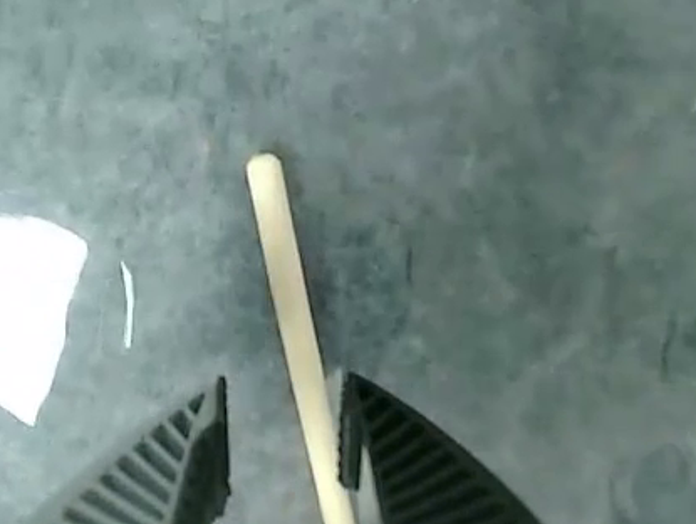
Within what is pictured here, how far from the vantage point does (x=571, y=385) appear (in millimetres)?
146

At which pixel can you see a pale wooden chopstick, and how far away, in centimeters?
(306, 365), 13.8 centimeters

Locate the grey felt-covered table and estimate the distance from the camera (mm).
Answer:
(560, 79), 132 mm

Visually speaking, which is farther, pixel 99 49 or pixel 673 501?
pixel 673 501

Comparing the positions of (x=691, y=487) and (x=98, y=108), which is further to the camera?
(x=691, y=487)

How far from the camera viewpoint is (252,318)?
0.14 m

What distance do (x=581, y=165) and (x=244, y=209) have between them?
5.9 cm

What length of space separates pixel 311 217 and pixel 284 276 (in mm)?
11

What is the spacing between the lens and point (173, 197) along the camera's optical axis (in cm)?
12.8

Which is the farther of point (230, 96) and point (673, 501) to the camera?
point (673, 501)

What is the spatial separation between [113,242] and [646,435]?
10.7 cm

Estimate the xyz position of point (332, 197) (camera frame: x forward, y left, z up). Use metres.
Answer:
(0.132, 0.003, 0.011)

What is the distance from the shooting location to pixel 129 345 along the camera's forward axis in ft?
0.44

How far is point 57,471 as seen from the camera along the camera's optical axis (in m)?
0.14

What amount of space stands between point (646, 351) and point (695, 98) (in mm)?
46

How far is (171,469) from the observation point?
10.0cm

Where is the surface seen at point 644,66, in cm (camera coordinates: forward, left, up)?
(13.3, -5.0, 3.3)

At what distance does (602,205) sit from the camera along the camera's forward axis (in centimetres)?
13.9

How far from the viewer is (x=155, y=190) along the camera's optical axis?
128 millimetres
